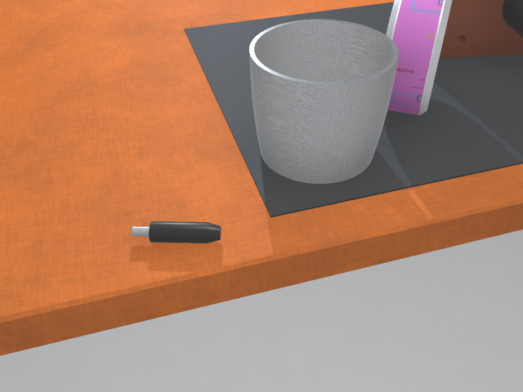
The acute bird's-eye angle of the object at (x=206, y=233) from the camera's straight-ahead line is 87°.
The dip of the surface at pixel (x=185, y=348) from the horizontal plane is 0°.
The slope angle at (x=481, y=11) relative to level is 90°.
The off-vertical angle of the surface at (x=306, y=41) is 2°.
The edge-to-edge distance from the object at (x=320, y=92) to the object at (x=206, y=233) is 6.1 centimetres.
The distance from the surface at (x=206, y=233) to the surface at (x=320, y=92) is 9.6 centimetres.
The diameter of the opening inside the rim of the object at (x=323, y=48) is 8.1 centimetres.
